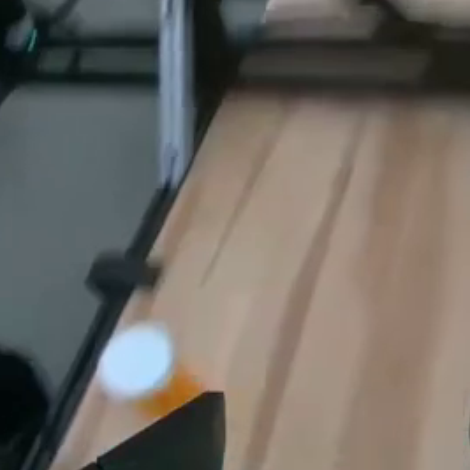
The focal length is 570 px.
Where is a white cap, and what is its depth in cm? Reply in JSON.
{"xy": [136, 361], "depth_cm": 33.0}
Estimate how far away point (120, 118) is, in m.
0.554
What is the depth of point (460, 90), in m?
0.483
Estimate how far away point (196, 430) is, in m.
0.086
